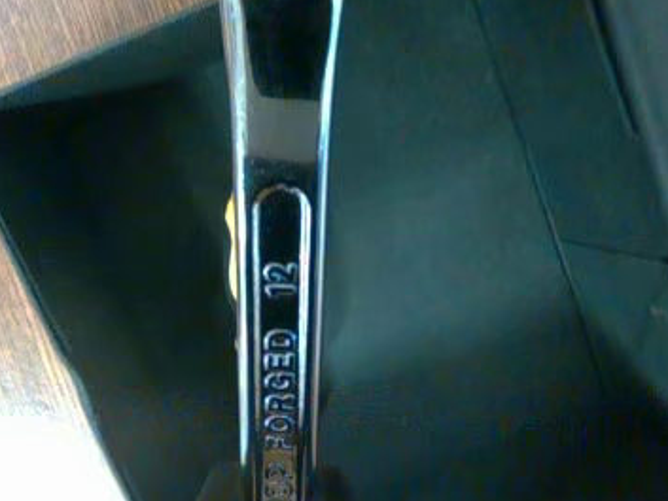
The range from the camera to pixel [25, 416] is 10 inches.
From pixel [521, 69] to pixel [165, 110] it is 5 inches.
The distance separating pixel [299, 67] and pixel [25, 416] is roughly 10 inches.
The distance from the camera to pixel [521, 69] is 9 inches.
